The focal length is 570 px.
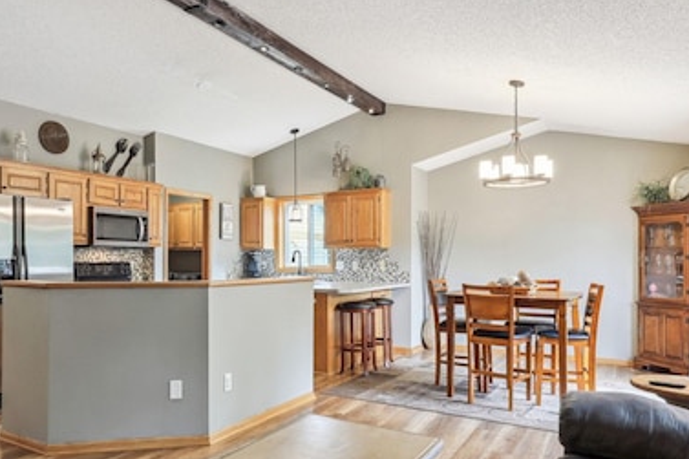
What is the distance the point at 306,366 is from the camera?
4.65 m

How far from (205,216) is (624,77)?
16.2 feet

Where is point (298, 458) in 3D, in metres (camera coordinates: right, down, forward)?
(-0.18, 0.86, 2.12)

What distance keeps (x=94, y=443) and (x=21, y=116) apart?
138 inches

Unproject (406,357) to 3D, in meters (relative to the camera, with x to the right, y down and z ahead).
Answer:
(0.70, 1.51, 6.83)

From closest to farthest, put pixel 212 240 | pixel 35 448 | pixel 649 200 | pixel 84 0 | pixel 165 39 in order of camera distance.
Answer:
pixel 35 448
pixel 84 0
pixel 165 39
pixel 649 200
pixel 212 240

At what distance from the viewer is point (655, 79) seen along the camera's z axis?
4.38 m

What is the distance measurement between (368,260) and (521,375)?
2.84m

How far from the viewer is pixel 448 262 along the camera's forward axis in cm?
756

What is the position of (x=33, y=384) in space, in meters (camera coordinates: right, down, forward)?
(-1.93, 0.97, 3.35)

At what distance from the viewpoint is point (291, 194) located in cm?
794

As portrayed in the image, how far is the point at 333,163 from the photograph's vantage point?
25.2 ft

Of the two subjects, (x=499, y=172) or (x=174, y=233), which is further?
(x=174, y=233)

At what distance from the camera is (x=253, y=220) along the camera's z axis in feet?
26.0

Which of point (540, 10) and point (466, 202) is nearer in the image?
point (540, 10)

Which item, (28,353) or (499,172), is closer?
(28,353)

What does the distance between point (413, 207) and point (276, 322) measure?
11.1ft

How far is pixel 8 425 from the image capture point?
11.3ft

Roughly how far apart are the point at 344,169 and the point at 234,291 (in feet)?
13.2

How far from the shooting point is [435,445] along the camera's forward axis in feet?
7.68

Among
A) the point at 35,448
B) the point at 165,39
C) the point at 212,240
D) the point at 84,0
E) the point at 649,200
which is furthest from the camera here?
the point at 212,240

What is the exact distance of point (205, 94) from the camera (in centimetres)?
602

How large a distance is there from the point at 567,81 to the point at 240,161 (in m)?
4.56
